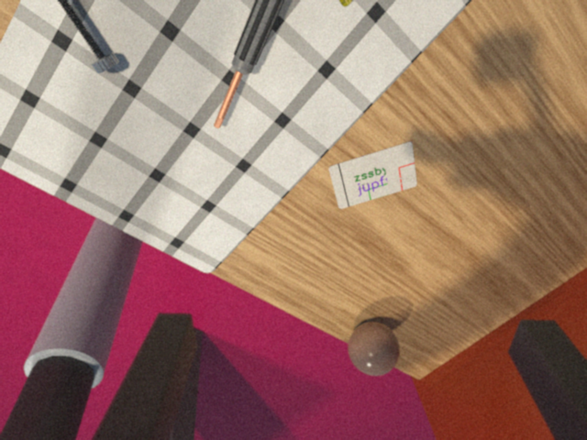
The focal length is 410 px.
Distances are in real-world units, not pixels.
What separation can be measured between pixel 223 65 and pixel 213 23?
33 millimetres

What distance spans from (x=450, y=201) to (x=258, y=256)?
0.22 meters

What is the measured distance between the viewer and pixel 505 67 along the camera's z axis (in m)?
0.37

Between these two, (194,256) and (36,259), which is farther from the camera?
(36,259)

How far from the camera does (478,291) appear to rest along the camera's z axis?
542 mm

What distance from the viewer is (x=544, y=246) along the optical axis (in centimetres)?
50.9

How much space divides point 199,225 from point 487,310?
41.3 centimetres

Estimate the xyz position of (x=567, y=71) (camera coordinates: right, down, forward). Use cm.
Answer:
(25.6, -13.9, 38.0)

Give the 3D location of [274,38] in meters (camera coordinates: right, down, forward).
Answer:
(-0.015, -0.148, 0.332)

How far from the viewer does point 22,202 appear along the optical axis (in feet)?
4.37

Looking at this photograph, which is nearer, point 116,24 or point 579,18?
point 116,24

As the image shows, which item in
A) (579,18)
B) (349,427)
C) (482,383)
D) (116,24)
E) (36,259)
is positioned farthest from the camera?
(349,427)

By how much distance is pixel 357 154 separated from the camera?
403 mm

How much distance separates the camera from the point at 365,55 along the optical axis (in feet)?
1.14

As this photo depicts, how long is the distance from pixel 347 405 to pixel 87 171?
2.24 meters

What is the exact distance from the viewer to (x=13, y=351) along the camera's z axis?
1717 mm

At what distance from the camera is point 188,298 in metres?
1.66
